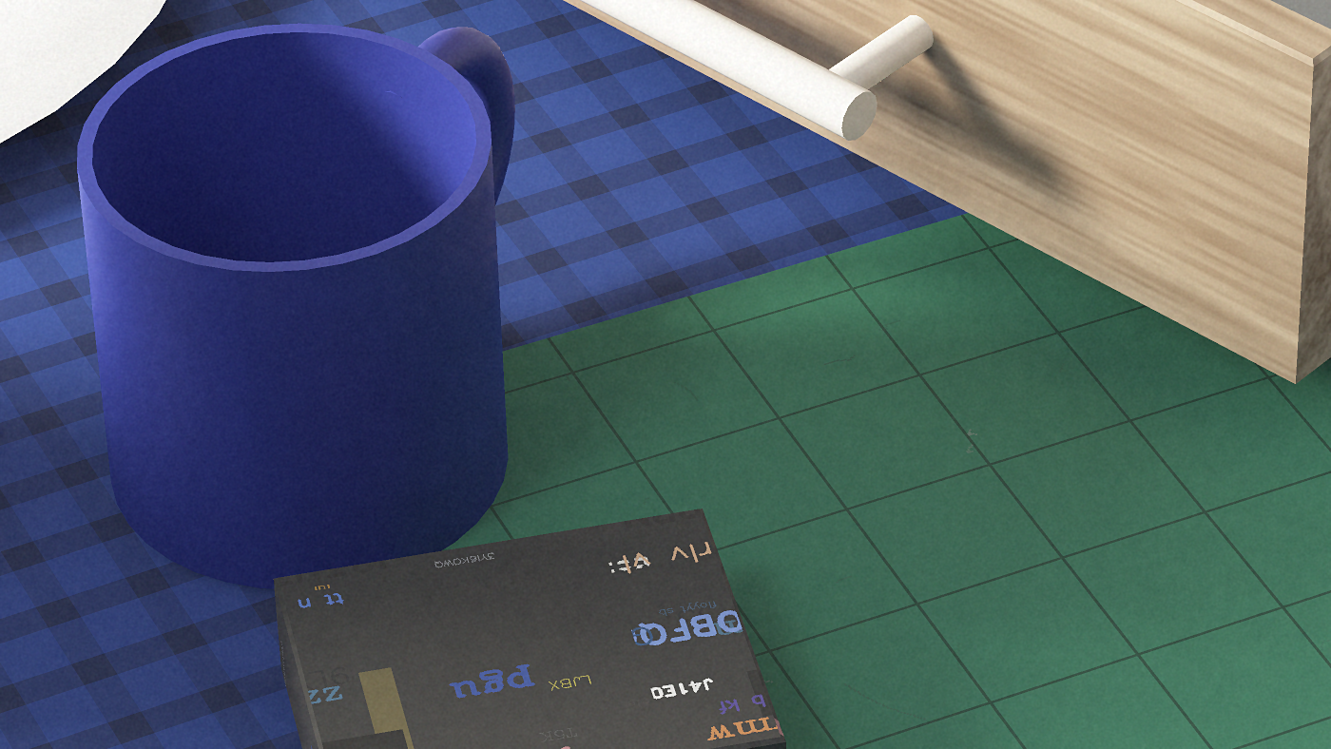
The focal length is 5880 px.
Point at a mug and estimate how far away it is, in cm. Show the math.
Pixel: (310, 355)
Edges: (287, 575), (298, 24)
Size in pixels = sqrt((298 - 287)**2 + (575 - 24)**2) = 551 px
Actual size ~ 11.2 cm
Distance = focal length * actual size / size in pixels = 5880 * 11.2 / 551 = 119.5 cm
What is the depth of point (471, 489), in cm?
118.3
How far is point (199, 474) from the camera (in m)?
1.16
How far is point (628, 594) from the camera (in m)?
1.13
